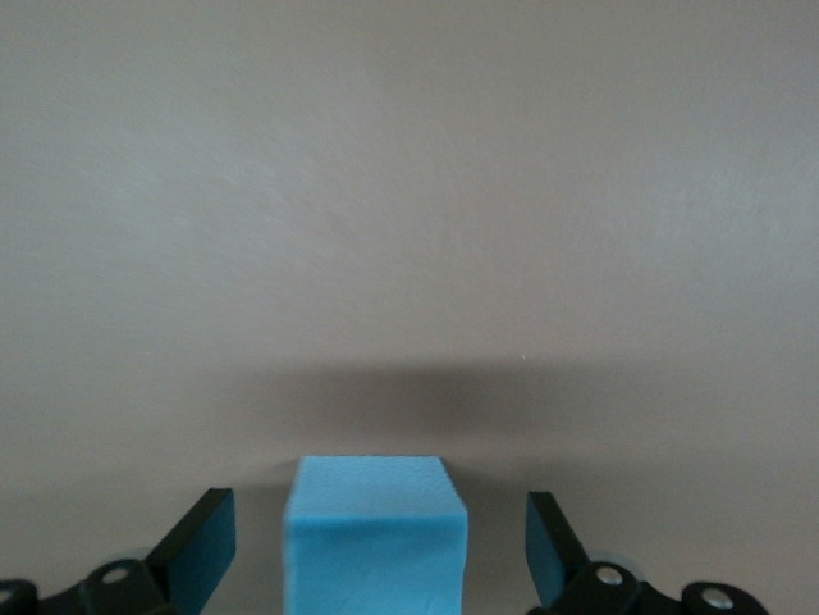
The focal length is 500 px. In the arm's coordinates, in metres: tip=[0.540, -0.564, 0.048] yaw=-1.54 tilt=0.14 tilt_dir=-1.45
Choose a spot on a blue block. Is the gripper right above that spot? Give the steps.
Blue block: at (375, 528)
Going straight down, the gripper lands at: (382, 500)
Error right in the image: about -0.003 m
Error up in the image: about 0.002 m
Image right, in the arm's axes = (cos(yaw), sin(yaw)) = (cos(-1.54), sin(-1.54)) = (0.031, -1.000)
Image up, in the arm's axes = (-sin(yaw), cos(yaw)) = (1.000, 0.031)
Move = error right * image right + error up * image up = -0.003 * (0.031, -1.000) + 0.002 * (1.000, 0.031) = (0.002, 0.003) m
Target = tip + move = (0.540, -0.564) + (0.002, 0.003) = (0.542, -0.561) m
Length of the move = sqrt(0.002^2 + 0.003^2) = 0.004 m
Lined up (within 0.02 m)? 0.004 < 0.02, so yes
